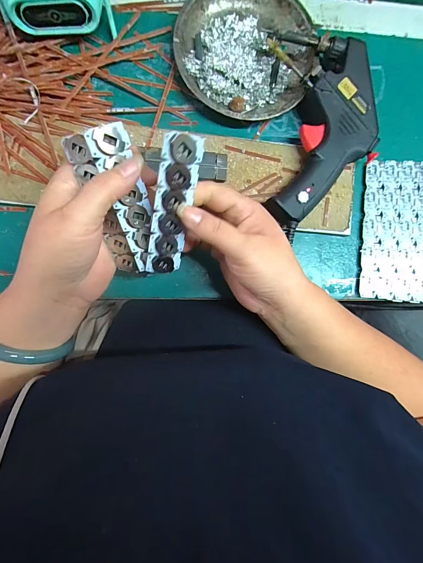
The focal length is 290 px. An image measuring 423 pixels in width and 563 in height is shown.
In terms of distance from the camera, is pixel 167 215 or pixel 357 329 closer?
pixel 167 215

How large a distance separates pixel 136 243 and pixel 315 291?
151 mm

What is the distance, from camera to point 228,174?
0.299 meters

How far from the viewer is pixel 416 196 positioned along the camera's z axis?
31.3 cm

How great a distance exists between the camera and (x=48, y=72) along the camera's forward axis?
0.925 ft

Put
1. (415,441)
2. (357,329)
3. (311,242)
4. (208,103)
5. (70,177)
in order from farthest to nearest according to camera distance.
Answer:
1. (311,242)
2. (208,103)
3. (357,329)
4. (70,177)
5. (415,441)

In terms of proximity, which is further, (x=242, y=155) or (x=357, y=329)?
(x=242, y=155)

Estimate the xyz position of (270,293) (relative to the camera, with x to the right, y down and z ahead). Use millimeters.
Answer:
(46, 9, 226)

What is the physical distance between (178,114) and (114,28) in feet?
0.321

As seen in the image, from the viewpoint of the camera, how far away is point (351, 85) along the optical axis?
282 mm

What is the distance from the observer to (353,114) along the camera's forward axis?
0.284 m

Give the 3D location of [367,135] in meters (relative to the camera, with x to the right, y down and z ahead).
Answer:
(0.153, -0.144, 0.287)

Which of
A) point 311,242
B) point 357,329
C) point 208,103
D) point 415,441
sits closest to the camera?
point 415,441

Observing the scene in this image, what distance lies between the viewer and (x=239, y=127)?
311 millimetres

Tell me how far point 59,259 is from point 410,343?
561 mm

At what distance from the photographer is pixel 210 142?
0.971 ft

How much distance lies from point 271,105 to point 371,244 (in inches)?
7.23

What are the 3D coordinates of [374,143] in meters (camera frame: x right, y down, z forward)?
(0.163, -0.138, 0.292)

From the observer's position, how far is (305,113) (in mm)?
313

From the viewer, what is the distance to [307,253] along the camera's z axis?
1.036 ft

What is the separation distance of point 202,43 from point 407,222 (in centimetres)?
28.5

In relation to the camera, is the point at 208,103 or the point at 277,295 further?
the point at 208,103

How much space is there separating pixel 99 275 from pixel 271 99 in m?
0.256
